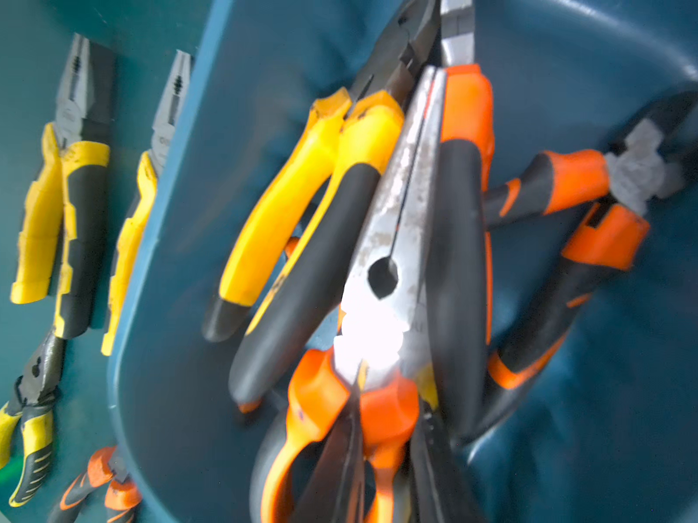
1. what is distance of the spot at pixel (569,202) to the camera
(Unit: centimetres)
9.5cm
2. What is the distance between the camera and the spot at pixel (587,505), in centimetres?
8.4cm
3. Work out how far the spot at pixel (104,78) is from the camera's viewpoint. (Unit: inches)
7.3in
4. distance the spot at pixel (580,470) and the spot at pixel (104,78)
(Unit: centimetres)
29.0cm
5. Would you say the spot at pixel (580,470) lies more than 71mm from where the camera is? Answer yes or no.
yes
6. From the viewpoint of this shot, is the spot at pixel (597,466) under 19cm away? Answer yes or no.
yes
